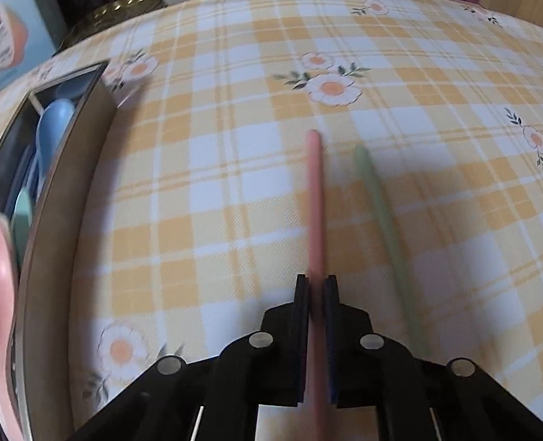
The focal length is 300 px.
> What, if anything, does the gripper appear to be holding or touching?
The gripper's fingers appear to be closed around a slender pink stick resembling a chopstick.
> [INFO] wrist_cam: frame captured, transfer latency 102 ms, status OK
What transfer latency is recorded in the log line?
102 ms
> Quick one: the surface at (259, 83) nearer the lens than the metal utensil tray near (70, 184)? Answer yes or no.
No
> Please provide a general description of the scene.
A table is covered with a checked, floral-patterned cloth, on which slender pink and green sticks resembling chopsticks are visible. A container holding several coloured items stands at the left. The dark fingers of a gripper extend into view from the bottom.
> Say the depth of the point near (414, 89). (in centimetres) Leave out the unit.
19.0
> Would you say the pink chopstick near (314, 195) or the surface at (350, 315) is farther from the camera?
pink chopstick near (314, 195)
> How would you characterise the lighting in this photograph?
Soft and fairly even.
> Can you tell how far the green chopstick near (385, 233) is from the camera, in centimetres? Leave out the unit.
14.0
